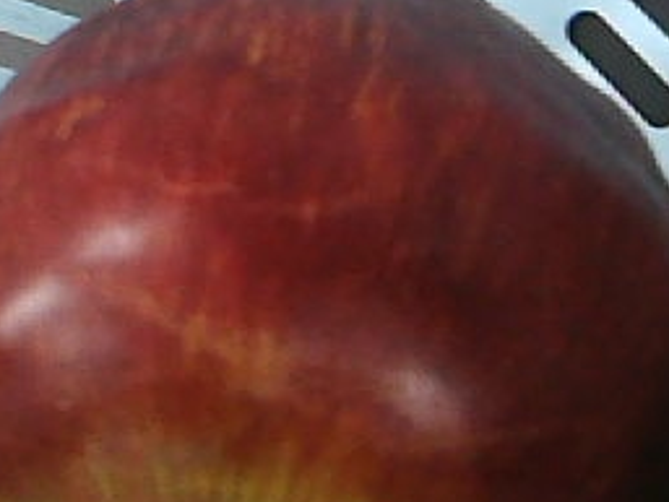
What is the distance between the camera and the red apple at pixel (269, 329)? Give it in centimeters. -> 9.2 cm
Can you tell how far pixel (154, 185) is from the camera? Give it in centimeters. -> 9.5 cm
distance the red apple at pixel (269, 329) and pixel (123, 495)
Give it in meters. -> 0.017 m
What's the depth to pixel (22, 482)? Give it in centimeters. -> 9.8 cm
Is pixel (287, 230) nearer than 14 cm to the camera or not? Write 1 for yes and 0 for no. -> 1
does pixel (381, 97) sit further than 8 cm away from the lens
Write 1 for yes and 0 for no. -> 1
